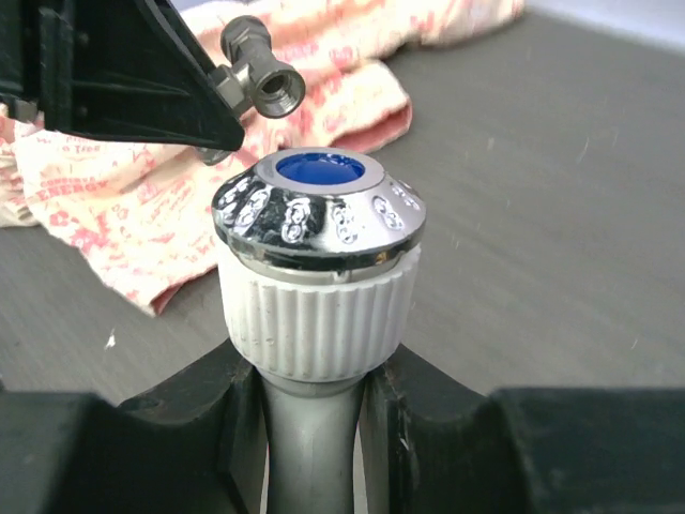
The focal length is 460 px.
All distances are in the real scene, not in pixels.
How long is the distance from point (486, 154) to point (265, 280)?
0.430 m

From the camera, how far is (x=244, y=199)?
0.258 ft

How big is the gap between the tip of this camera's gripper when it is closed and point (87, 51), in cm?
14.0

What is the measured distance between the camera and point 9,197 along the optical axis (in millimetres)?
522

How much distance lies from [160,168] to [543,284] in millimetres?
400

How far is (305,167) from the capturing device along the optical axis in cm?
8.8

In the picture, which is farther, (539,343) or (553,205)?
(553,205)

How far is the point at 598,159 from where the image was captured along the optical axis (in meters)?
0.438

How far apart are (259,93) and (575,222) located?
0.308 m

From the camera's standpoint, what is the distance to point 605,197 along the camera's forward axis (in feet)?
1.359

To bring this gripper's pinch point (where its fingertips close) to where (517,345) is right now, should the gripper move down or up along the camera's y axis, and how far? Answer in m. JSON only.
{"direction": "down", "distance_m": 0.048}

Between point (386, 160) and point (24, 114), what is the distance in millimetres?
356

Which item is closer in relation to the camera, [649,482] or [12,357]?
[649,482]

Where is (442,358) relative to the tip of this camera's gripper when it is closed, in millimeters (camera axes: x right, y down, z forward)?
(88, 59, 215)

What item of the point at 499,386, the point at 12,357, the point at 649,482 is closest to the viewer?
the point at 649,482

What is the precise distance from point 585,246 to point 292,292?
0.382 meters

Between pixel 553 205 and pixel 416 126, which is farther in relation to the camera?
pixel 416 126

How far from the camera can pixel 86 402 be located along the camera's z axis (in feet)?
0.122

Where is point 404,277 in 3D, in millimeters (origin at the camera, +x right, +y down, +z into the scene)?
(10, 4, 79)

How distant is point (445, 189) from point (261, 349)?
1.282 ft

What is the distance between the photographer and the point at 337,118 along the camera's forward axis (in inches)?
19.54

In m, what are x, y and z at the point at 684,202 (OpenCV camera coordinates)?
(0.287, -0.045, 0.399)

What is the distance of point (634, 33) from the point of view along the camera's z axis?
1.695ft

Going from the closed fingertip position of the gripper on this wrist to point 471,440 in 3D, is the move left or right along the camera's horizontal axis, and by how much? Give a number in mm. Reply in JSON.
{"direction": "right", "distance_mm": 22}

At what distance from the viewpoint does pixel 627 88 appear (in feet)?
1.563

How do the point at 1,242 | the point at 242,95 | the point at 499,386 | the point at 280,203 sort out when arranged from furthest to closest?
the point at 1,242 → the point at 499,386 → the point at 242,95 → the point at 280,203

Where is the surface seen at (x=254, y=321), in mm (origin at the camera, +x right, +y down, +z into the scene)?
(-16, 11, 81)
